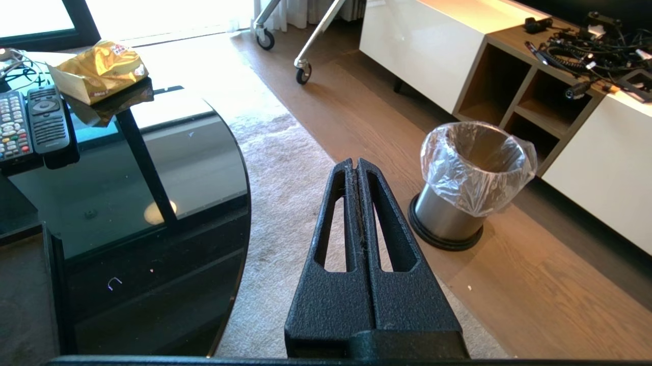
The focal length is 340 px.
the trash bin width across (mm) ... 208
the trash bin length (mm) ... 360
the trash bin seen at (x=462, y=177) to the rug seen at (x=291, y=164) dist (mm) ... 593
